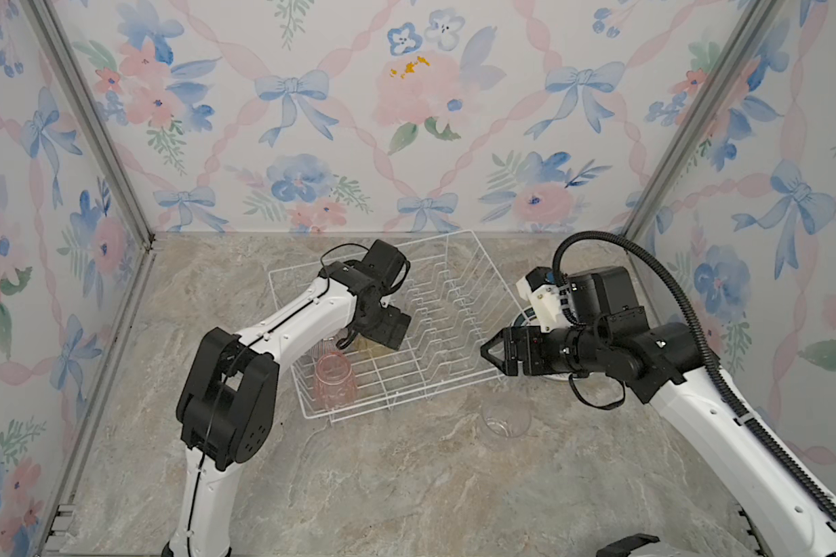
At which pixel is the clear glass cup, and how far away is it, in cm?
(504, 424), 92.5 cm
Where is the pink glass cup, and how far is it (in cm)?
(335, 385), 87.1 cm
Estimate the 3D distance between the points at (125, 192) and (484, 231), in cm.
84.6
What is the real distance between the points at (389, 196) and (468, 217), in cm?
20.7
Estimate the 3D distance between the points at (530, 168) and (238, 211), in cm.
68.0
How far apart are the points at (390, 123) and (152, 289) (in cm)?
63.3
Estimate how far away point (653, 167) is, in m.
1.113
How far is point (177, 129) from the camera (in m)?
1.044
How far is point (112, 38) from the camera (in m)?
0.899
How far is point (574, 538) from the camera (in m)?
0.810
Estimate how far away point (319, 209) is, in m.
1.209
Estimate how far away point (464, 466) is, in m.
0.884
